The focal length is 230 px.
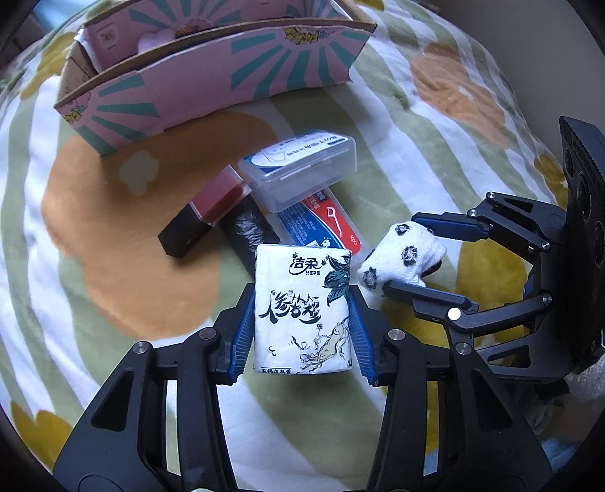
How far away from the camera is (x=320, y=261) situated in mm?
109

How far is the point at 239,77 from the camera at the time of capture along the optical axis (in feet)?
0.596

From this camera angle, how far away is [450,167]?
257mm

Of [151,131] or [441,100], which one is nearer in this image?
[151,131]

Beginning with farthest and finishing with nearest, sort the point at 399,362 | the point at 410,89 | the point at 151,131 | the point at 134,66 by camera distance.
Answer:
the point at 410,89
the point at 151,131
the point at 134,66
the point at 399,362

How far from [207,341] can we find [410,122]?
1.090 ft

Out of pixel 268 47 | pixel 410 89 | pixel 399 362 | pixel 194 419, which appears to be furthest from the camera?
pixel 410 89

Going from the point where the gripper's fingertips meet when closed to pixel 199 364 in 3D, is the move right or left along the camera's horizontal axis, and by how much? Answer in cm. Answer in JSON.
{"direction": "left", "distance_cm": 3.3}

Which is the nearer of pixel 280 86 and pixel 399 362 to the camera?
pixel 399 362

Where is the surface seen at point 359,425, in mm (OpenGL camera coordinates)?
(45, -154, -134)

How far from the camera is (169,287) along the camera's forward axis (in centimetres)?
15.8

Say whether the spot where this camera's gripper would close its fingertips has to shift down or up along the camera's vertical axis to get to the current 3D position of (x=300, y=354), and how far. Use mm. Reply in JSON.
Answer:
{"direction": "down", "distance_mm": 20}

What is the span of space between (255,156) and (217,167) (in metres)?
0.042

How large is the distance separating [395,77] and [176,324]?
0.421m

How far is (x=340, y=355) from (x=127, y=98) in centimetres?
23.9

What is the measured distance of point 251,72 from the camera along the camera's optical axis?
18.1 centimetres

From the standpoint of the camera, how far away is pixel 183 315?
15.4cm

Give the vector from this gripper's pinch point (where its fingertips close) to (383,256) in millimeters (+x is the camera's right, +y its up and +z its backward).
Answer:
(51, 20, -9)

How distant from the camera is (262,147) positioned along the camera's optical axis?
0.687ft

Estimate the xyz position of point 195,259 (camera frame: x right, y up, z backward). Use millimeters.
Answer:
(-85, -22, -171)

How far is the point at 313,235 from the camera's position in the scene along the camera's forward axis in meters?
0.176

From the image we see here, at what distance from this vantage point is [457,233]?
0.468ft

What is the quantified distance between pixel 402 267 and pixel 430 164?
0.606 feet

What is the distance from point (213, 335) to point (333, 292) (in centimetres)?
5.7

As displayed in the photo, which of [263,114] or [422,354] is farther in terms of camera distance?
[263,114]

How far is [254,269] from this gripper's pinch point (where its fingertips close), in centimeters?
5.6

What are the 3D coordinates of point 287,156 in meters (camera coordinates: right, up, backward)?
(-0.011, 0.056, -0.165)
